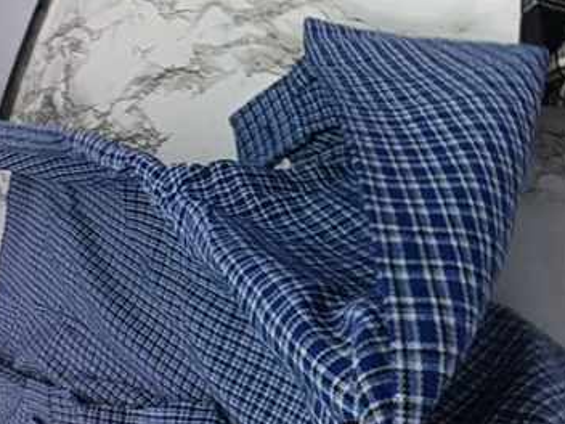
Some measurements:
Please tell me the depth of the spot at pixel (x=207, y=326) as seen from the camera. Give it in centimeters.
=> 34.7
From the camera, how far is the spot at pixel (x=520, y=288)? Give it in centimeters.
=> 23.6
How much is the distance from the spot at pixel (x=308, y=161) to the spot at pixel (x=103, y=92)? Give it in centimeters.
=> 28.4
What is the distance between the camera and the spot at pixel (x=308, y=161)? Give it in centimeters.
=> 28.1
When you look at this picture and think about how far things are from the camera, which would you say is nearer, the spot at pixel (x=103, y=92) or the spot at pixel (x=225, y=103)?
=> spot at pixel (x=225, y=103)
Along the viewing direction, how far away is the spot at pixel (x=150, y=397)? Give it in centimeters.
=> 37.5
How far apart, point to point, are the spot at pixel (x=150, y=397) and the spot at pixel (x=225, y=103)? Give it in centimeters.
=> 21.3
